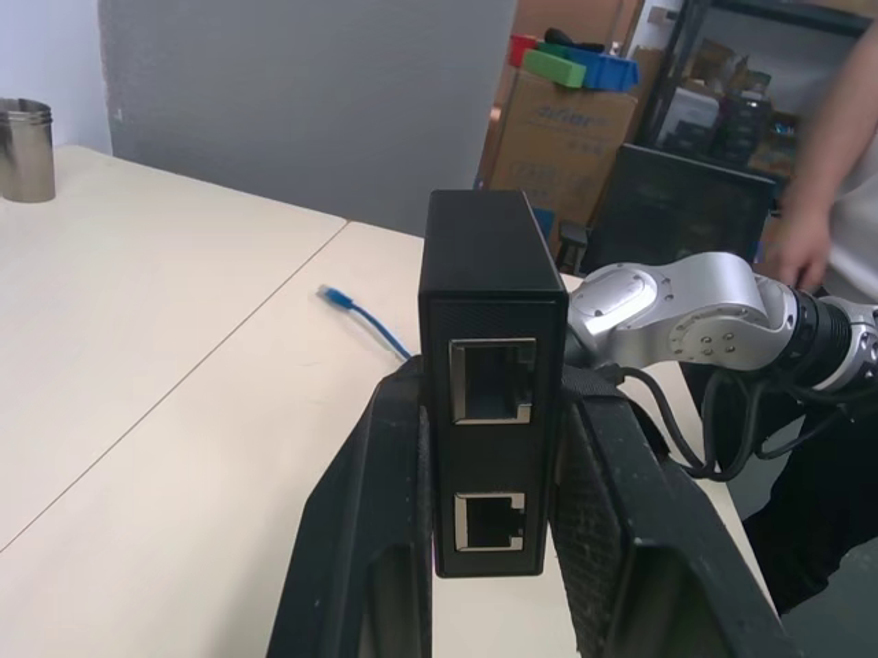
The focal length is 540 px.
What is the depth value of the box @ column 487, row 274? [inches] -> 3.1 in
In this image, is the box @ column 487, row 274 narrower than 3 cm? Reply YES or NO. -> YES
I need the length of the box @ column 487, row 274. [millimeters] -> 73 mm
